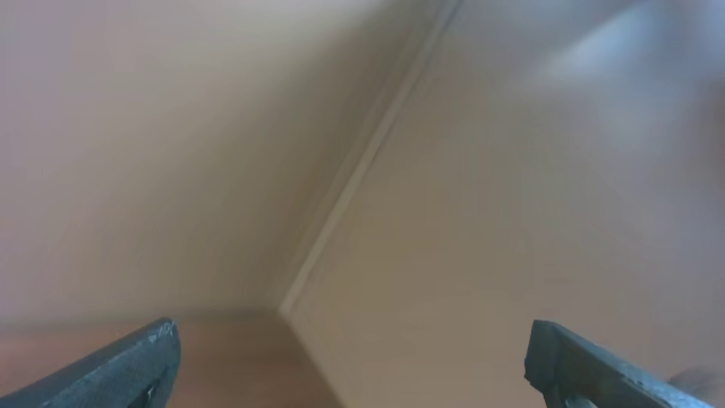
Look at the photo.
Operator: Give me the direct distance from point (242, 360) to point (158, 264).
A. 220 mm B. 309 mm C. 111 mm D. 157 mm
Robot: A. 220 mm
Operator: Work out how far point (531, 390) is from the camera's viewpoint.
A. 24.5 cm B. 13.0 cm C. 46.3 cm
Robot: C. 46.3 cm
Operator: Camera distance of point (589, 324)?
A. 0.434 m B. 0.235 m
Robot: A. 0.434 m
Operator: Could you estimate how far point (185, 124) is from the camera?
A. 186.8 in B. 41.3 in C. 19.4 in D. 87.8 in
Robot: C. 19.4 in
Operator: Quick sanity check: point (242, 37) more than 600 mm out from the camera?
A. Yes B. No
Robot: B. No
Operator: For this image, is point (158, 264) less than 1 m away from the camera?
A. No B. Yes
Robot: B. Yes
